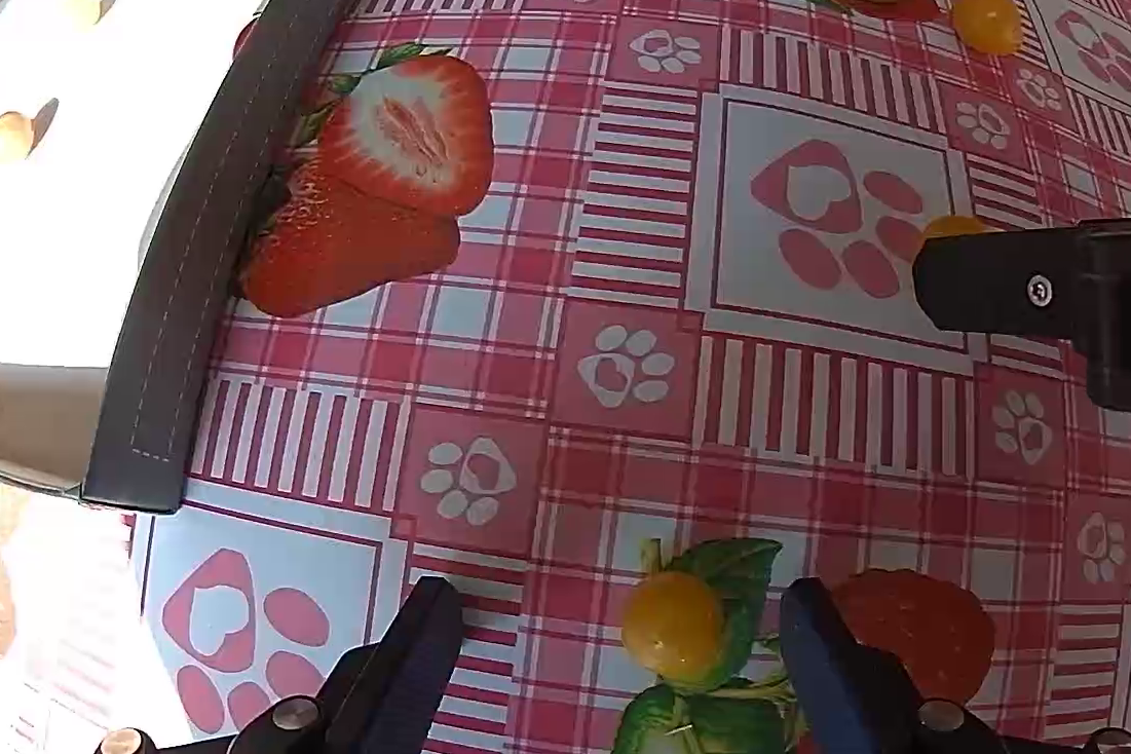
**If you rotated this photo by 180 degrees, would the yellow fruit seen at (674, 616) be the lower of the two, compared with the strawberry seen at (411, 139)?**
no

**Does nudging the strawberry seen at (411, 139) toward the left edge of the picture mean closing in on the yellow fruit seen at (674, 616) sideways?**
no

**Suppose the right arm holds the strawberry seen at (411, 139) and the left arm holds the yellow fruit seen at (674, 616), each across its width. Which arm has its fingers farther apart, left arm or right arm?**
right arm

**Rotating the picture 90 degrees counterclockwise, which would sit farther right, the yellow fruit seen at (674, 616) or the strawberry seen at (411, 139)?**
the yellow fruit

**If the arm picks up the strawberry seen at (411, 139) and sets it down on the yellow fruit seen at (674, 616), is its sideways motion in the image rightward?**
yes

